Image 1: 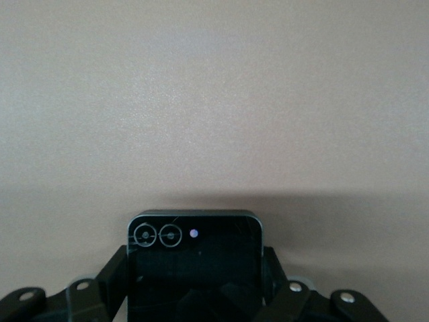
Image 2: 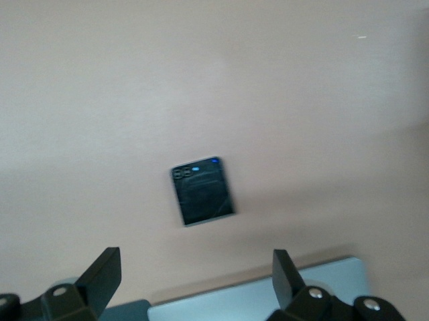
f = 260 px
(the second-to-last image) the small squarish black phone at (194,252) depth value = 13.2 centimeters
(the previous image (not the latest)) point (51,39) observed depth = 15.9 centimeters
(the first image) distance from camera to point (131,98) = 15.5 centimeters
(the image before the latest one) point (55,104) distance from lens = 15.8 centimeters
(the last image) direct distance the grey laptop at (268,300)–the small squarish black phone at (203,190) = 17.6 centimeters
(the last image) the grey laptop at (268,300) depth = 35.3 centimeters
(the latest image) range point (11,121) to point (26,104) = 3.3 centimeters
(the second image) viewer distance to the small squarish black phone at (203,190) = 35.6 centimeters
